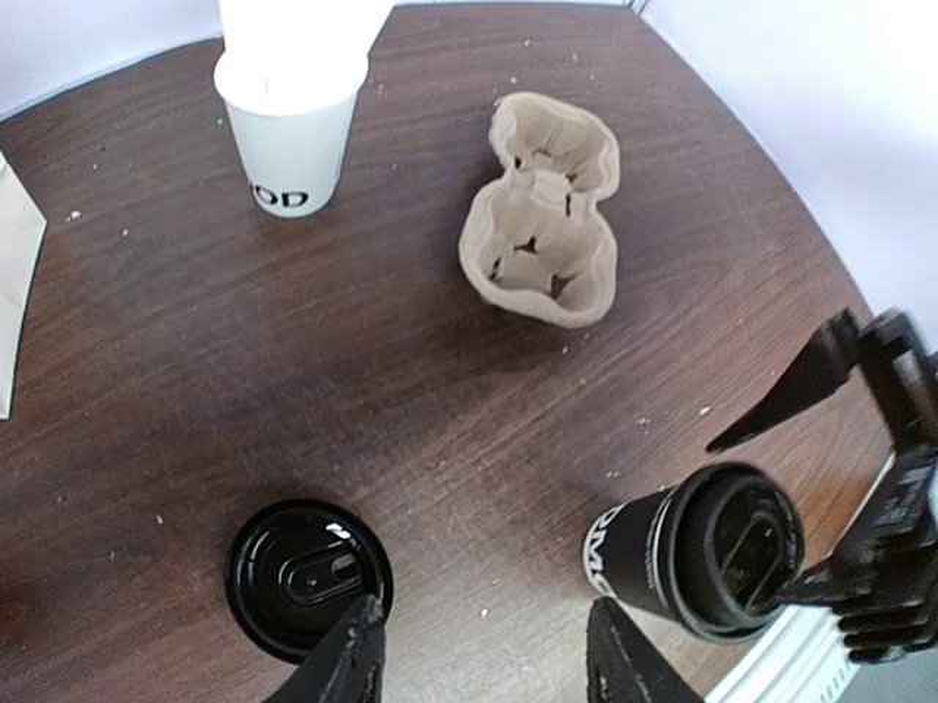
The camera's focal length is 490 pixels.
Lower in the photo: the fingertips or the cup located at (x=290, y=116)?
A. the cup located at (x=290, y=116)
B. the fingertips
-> B. the fingertips
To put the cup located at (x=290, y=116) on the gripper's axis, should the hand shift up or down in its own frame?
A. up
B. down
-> A. up
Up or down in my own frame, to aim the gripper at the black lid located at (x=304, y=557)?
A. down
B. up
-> A. down
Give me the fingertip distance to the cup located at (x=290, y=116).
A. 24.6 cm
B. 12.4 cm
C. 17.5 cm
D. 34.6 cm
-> A. 24.6 cm
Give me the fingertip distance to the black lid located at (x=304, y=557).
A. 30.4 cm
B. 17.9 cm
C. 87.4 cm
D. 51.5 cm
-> B. 17.9 cm
